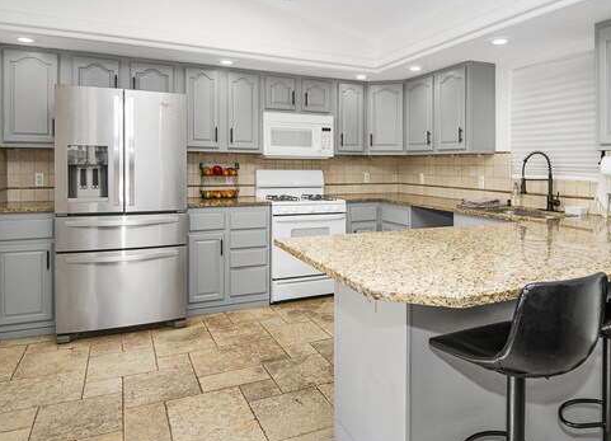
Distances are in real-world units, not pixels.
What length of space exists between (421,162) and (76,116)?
3.59m

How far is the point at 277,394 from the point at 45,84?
3.06 meters

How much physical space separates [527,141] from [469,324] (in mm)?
2939

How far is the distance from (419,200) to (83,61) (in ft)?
11.0

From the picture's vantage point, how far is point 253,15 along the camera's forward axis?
14.2ft

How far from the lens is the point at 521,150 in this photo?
166 inches

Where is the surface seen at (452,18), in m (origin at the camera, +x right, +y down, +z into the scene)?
(1.14, -1.56, 3.68)

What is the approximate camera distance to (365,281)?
148 cm

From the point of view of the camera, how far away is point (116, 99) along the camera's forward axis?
373 cm

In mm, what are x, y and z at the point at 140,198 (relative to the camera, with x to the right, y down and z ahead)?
(-1262, -166, 3844)

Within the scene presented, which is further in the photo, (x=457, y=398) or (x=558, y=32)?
(x=558, y=32)

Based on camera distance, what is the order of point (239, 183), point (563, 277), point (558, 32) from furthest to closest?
point (239, 183) > point (558, 32) > point (563, 277)

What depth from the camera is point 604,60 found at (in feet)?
9.72

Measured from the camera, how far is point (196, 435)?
2.41 metres

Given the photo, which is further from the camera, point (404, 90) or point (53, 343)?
point (404, 90)

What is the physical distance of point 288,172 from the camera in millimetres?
5300

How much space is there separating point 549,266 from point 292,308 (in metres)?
3.07

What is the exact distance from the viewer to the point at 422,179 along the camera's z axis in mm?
5599

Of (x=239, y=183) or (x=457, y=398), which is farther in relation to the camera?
(x=239, y=183)

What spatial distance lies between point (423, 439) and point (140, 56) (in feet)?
12.6

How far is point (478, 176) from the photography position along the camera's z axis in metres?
4.71

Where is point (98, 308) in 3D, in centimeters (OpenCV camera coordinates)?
(-156, 66, 380)

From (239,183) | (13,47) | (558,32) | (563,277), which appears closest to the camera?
(563,277)
